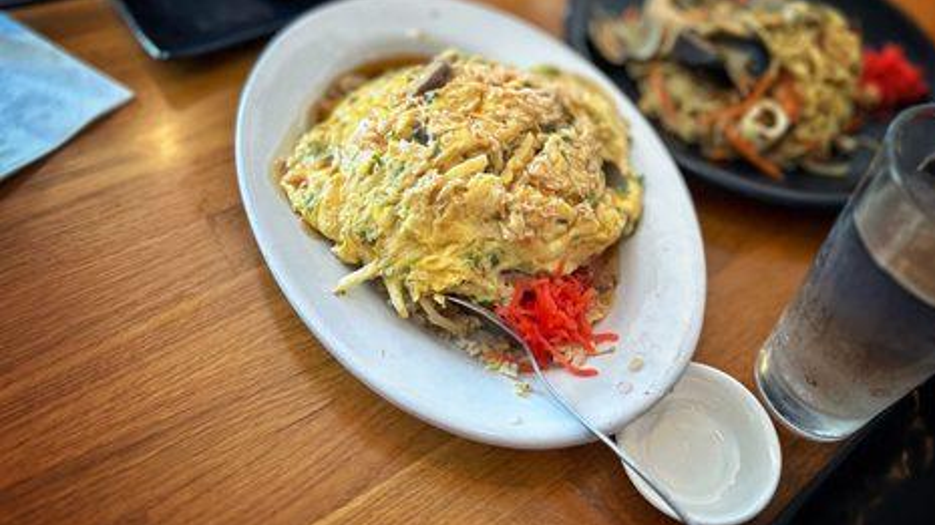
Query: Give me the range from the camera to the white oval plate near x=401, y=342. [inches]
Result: ~17.8 inches
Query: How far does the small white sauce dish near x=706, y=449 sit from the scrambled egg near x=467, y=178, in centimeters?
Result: ~16.8 centimeters
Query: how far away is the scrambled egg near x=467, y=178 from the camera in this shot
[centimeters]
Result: ~47.5 centimeters
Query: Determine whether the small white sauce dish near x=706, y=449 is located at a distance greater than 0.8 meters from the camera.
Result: Nope
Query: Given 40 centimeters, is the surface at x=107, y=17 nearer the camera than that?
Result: Nope
